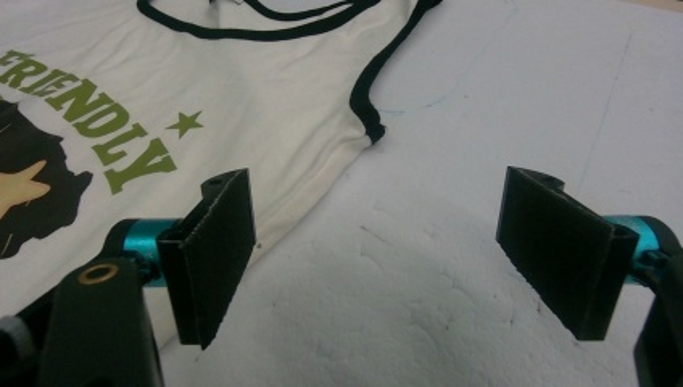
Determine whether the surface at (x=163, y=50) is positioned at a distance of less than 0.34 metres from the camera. Yes.
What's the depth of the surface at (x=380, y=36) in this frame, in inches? 9.0 inches.
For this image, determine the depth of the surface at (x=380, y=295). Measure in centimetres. 11.9 centimetres.
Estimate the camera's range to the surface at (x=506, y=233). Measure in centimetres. 9.6 centimetres.
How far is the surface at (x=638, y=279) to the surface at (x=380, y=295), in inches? 2.8 inches.
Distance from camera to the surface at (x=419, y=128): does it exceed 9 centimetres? Yes.
